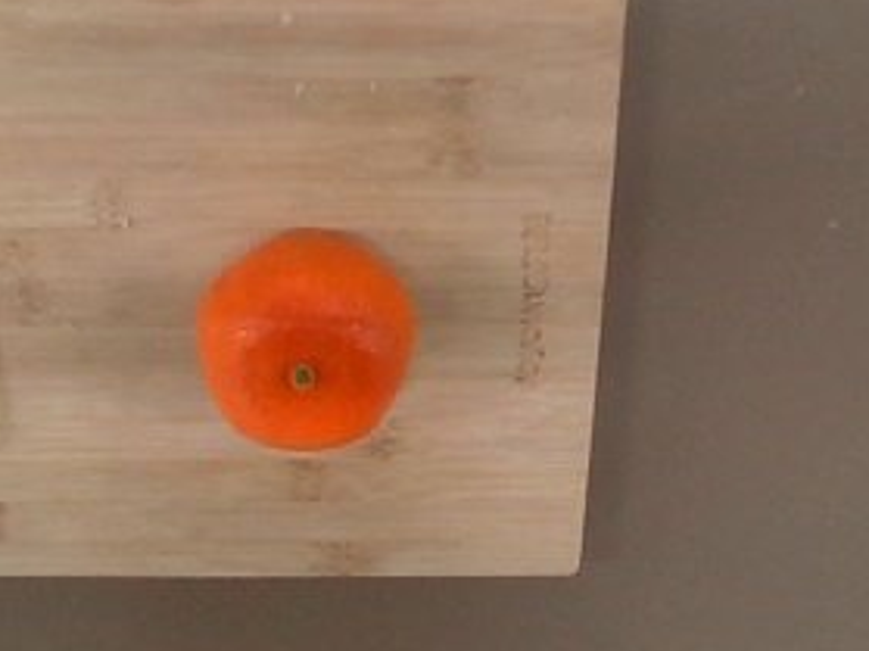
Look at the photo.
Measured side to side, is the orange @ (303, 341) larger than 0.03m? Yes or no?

yes

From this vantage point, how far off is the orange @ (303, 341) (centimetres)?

39.2cm

